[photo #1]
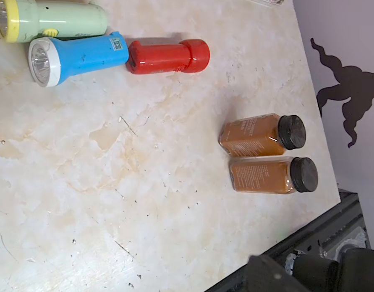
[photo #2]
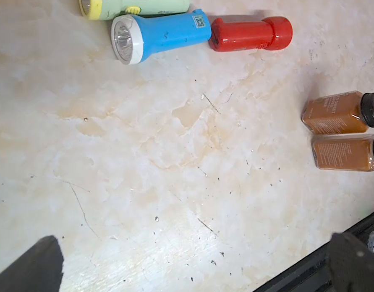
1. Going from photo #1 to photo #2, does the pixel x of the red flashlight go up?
Yes.
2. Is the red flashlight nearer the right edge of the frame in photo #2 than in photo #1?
Yes.
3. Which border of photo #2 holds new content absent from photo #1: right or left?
Left.
